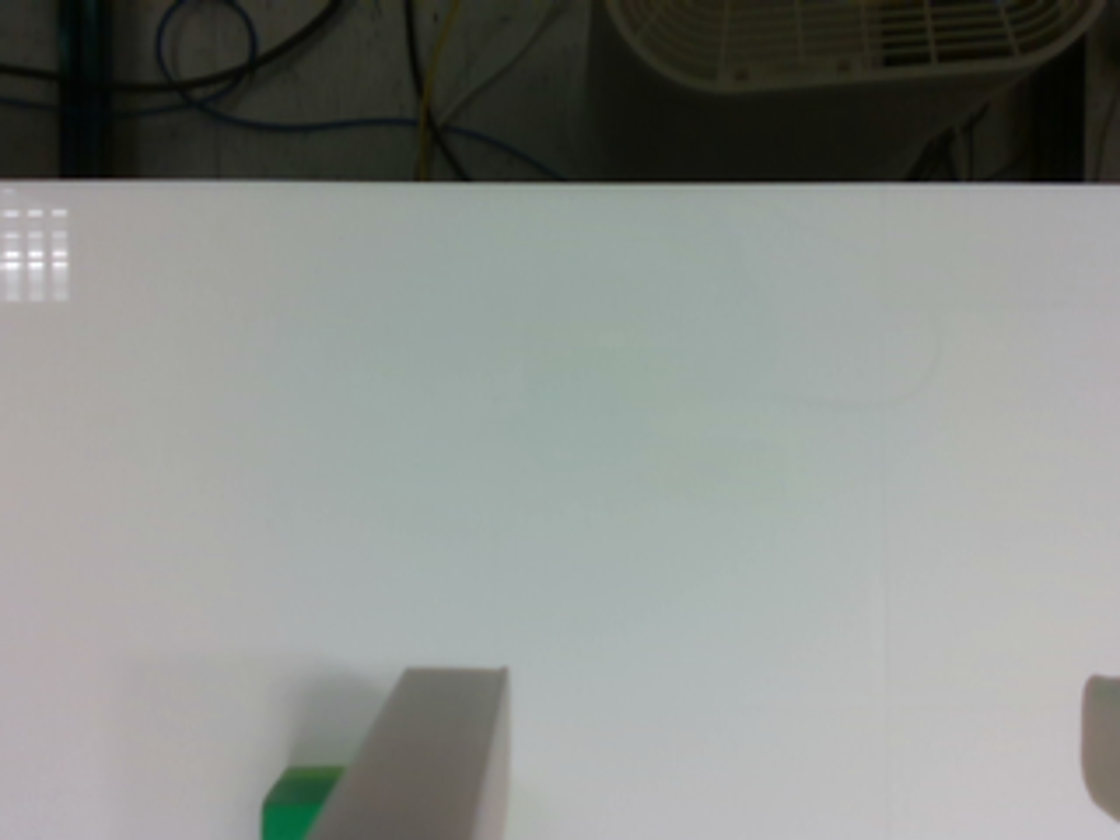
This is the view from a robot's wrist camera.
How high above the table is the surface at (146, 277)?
Approximately 0.0cm

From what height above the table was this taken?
Approximately 33.0cm

